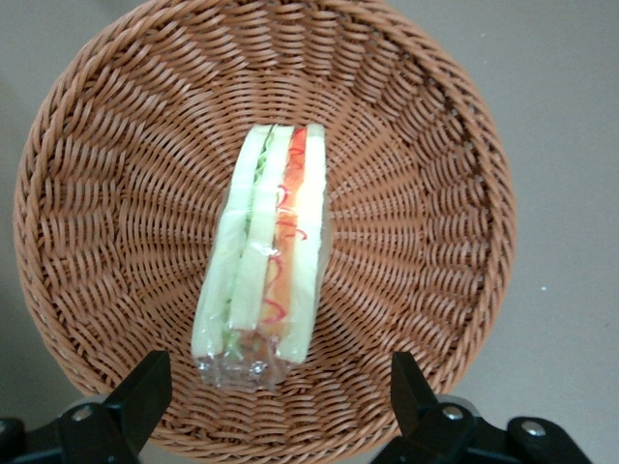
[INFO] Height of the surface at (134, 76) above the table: 3.8 cm
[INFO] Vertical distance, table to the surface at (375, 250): 1.9 cm
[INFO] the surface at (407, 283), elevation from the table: 1.6 cm
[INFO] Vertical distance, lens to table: 27.4 cm
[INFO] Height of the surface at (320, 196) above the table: 7.4 cm
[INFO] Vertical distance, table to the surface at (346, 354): 1.6 cm
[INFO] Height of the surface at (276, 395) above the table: 2.5 cm
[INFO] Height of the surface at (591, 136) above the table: 0.0 cm
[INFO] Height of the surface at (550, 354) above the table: 0.0 cm
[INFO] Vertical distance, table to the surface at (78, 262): 3.4 cm
